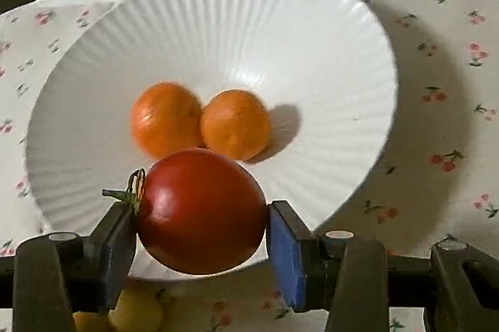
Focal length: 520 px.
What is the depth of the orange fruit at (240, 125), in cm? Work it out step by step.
Real span ≈ 3.6 cm
Edges: (201, 125), (270, 125)
Apparent span = 270 - 201 = 69 px
Depth = focal length * real span / apparent span = 520 * 3.6 / 69 = 27.1 cm
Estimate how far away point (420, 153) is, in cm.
26.2
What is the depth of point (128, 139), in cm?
31.0
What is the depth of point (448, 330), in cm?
6.6
